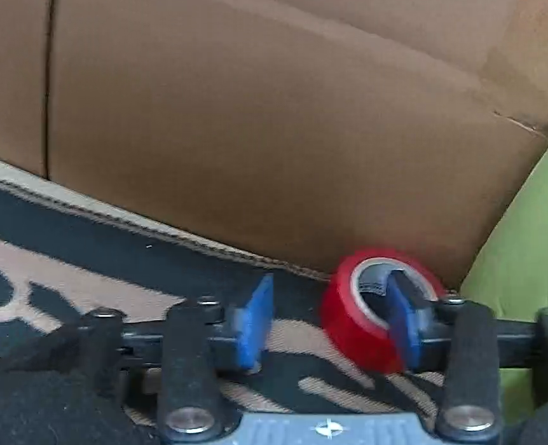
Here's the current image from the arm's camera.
Depth reading at the spot at pixel (130, 166)? Give it in inches. Roughly 6.7 inches
distance camera the spot at pixel (19, 126)
Give it in inches. Roughly 6.5 inches
What distance is there between the spot at pixel (88, 74) and the spot at pixel (130, 166)? Give it in inches. Roughly 1.5 inches
Determine the distance from the spot at pixel (69, 285) to the spot at pixel (172, 297). Give it in inches. Roughly 1.4 inches
Please report the distance between the lens and the spot at pixel (140, 54). Give it in inches. Roughly 5.6 inches
